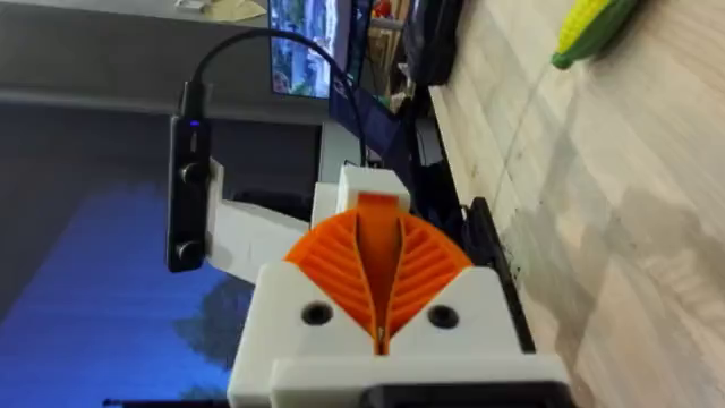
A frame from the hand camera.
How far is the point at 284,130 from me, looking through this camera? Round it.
About 2.6 m
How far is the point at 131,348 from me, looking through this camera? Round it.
About 1.7 m
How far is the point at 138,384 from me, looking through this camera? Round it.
About 1.7 m
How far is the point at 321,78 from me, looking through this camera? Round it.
About 1.4 m
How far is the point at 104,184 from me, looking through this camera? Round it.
About 2.1 m
